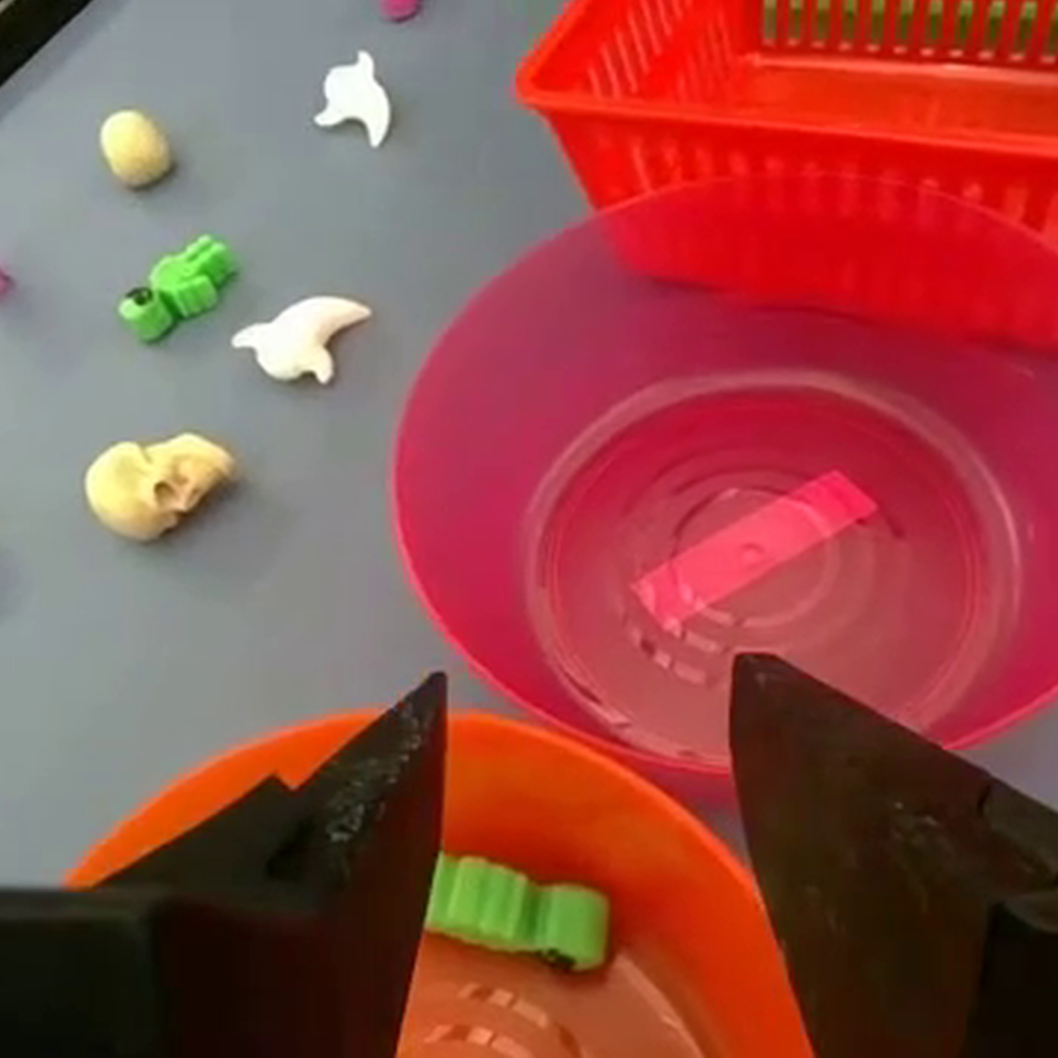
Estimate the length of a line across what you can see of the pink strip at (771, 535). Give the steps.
Actual size ≈ 4.9 cm
Edges: (646, 607), (857, 487)
Apparent size = √((857 − 646)² + (607 − 487)²) = 243 px
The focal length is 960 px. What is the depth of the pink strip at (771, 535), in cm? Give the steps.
Depth = focal length × actual size / apparent size = 960 × 4.9 / 243 = 19.4 cm
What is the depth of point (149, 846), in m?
0.138
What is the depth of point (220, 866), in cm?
6.1
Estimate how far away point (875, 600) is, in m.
0.177
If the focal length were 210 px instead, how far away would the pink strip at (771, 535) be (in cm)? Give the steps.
Depth = focal length × actual size / apparent size = 210 × 4.9 / 243 = 4.2 cm
